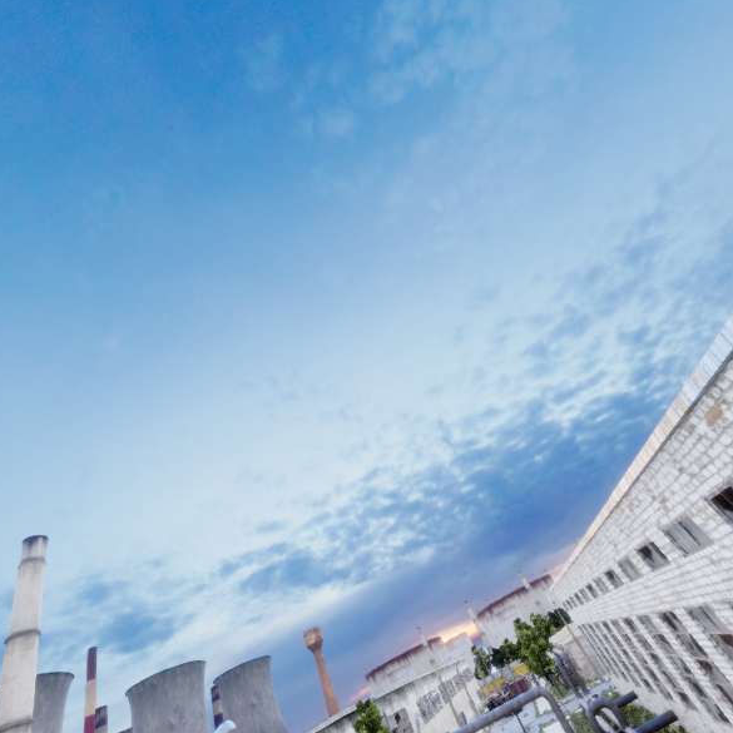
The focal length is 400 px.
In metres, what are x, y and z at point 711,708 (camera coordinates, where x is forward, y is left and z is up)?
(22.50, -18.11, -17.97)

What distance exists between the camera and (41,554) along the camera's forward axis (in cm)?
3807

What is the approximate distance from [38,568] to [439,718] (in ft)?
183

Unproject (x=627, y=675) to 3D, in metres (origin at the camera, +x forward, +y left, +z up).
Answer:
(38.04, -23.36, -27.76)

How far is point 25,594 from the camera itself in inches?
1391

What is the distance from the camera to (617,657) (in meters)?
38.1

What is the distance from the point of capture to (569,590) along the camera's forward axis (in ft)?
138

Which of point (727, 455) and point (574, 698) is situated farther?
point (574, 698)

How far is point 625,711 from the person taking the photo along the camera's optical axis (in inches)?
1560

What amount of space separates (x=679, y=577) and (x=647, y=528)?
2057 mm

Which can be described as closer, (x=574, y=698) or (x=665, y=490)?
(x=665, y=490)

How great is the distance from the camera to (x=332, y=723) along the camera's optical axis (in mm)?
53692

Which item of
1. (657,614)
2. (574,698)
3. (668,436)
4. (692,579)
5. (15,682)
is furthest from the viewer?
(574,698)

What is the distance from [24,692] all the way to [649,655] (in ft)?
151

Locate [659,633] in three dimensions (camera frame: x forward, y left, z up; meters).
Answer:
(23.27, -16.10, -14.65)

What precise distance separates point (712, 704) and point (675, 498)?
18.9m

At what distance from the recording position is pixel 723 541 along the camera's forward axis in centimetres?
1249

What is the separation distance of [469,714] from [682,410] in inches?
3741

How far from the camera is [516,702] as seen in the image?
33.1 meters

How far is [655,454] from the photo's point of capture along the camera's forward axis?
12943 mm

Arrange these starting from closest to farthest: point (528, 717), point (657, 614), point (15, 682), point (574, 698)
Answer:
1. point (657, 614)
2. point (15, 682)
3. point (574, 698)
4. point (528, 717)

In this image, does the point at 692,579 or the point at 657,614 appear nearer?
the point at 692,579

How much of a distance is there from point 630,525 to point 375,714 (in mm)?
34755
